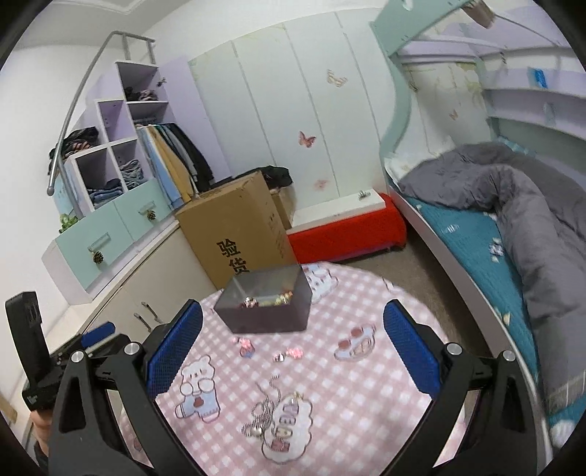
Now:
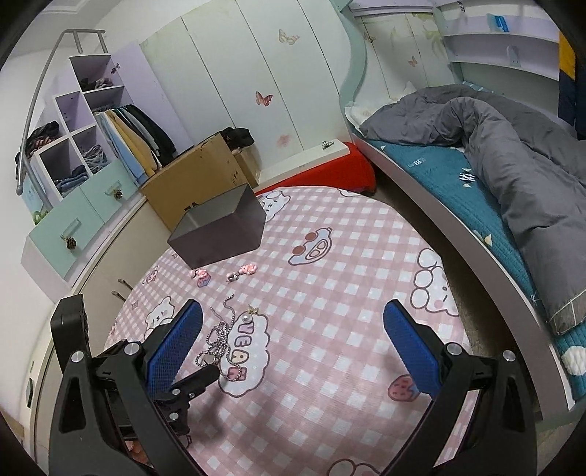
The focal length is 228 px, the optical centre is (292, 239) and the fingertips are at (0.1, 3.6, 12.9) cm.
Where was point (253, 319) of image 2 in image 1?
[298, 403]
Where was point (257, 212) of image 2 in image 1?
[304, 291]
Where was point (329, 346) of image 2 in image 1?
[362, 435]
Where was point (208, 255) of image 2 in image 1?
[252, 326]
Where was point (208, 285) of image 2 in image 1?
[252, 357]
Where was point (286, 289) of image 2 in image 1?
[330, 381]
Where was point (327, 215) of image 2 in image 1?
[372, 311]
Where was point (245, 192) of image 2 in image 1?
[297, 274]
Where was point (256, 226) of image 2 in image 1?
[302, 306]
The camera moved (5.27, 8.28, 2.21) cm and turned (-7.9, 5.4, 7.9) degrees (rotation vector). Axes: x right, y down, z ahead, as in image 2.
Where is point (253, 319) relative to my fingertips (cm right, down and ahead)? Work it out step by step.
In image 1: (298, 403)
Lens distortion: too large to triangulate
Estimated depth: about 23.4 cm
Right of the camera: about -4.2 cm
Down from the camera: about 8.7 cm
Offset = (right, down, depth) - fingertips = (-4.2, 8.7, 23.4) - (0.1, 3.6, 12.9) = (-4.3, 5.1, 10.5) cm
Between the fingers? no
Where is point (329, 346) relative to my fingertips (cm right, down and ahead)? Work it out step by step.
In image 1: (362, 435)
Lens distortion: too large to triangulate
Estimated depth: about 17.8 cm
Right of the camera: about 3.2 cm
Down from the camera: about 9.2 cm
Offset = (right, down, depth) - fingertips = (3.2, 9.2, 17.8) - (0.1, 3.6, 12.9) = (3.1, 5.6, 4.9) cm
Between the fingers? no
